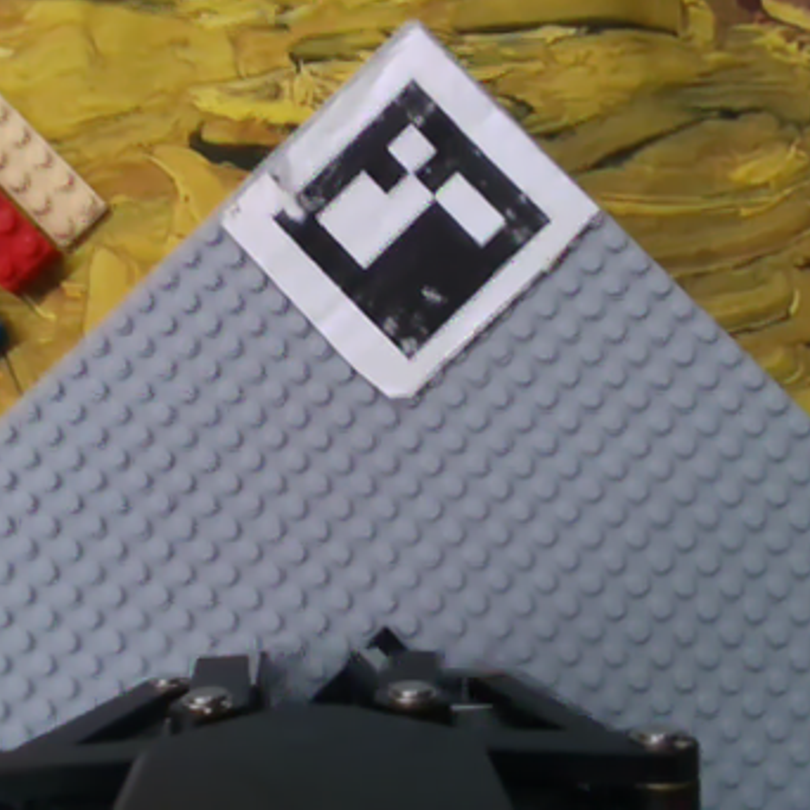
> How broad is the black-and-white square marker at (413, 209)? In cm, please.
~7.2 cm
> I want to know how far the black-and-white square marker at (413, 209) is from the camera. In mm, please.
~272 mm
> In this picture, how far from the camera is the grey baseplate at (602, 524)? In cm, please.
~26.9 cm
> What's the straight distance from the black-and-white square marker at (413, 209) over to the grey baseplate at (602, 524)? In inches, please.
~3.7 in
